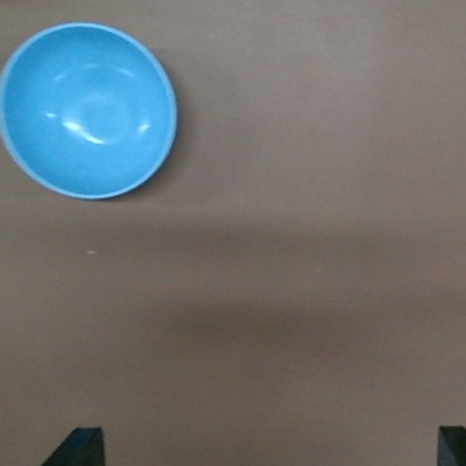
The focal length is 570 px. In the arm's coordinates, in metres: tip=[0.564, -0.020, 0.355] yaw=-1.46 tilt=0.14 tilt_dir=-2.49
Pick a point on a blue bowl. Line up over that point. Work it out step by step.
Blue bowl: at (86, 98)
Spot straight below the gripper: (268, 211)
Gap right in the picture ≈ -0.150 m
Gap up in the picture ≈ 0.103 m
Picture right, in the arm's axes = (cos(yaw), sin(yaw)) = (cos(-1.46), sin(-1.46)) = (0.111, -0.994)
Picture up, in the arm's axes = (-sin(yaw), cos(yaw)) = (0.994, 0.111)
Move = gap right × picture right + gap up × picture up = -0.150 × (0.111, -0.994) + 0.103 × (0.994, 0.111) = (0.086, 0.161) m
Goal = tip + move = (0.564, -0.020) + (0.086, 0.161) = (0.650, 0.141) m
Length of the move = √(0.086² + 0.161²) = 0.183 m
Lined up to begin with (within 0.02 m)? 0.183 ≥ 0.02, so no
